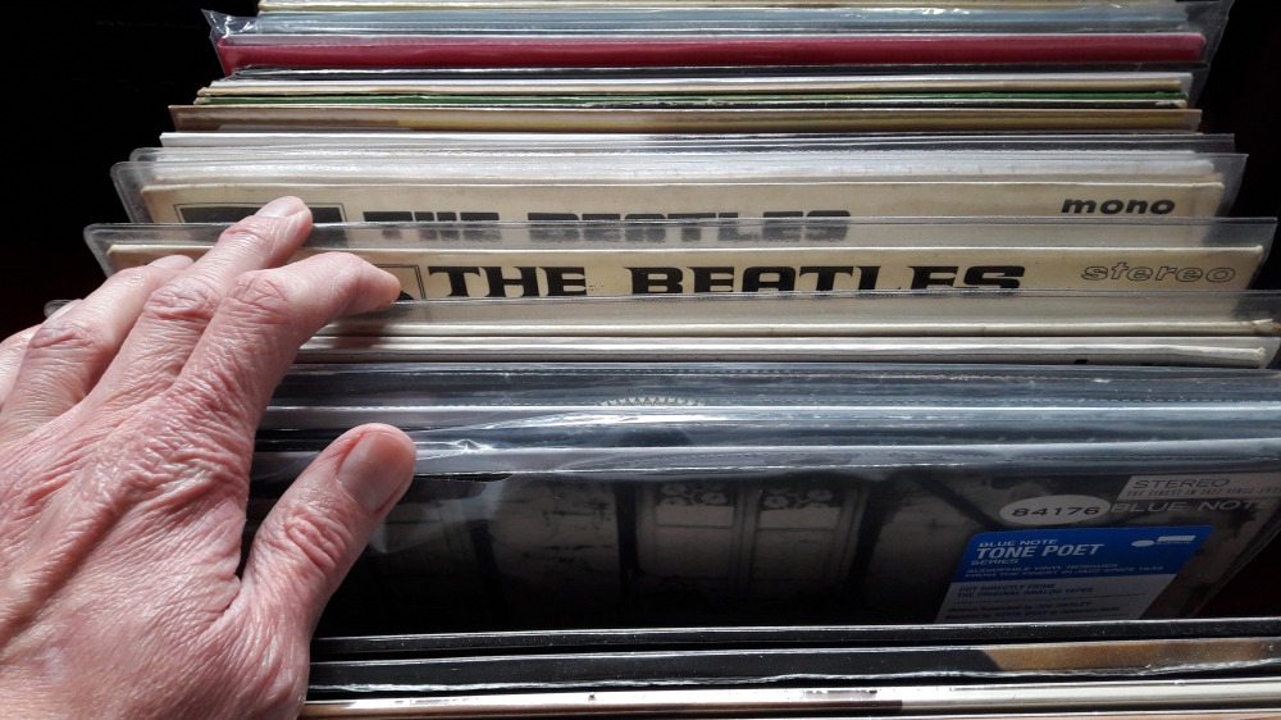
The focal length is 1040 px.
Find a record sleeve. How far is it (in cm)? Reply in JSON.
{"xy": [680, 185], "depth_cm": 28.6}
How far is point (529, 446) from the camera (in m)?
0.269
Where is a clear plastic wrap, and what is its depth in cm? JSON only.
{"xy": [758, 253], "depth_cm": 28.1}
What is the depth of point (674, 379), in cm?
27.8
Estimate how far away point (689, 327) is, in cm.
28.5
